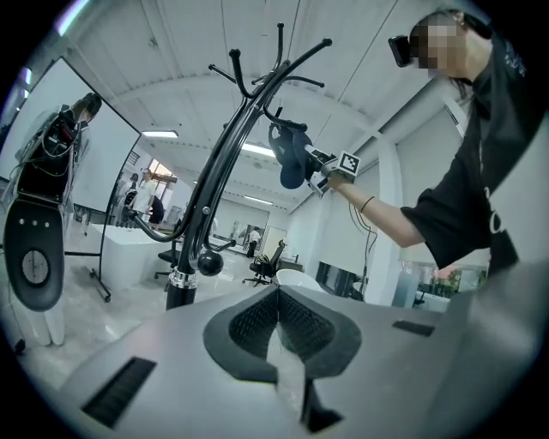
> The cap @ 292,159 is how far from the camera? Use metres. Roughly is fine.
The camera is 0.37 metres from the cap @ 292,159.
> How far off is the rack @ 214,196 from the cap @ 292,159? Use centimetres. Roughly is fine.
Close to 27 centimetres.
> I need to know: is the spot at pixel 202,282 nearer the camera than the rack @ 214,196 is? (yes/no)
No.
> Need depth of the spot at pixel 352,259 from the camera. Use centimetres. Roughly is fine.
Approximately 172 centimetres.
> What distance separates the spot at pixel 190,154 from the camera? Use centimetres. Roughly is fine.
330 centimetres or so.
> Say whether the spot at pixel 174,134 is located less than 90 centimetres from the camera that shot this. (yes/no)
No.
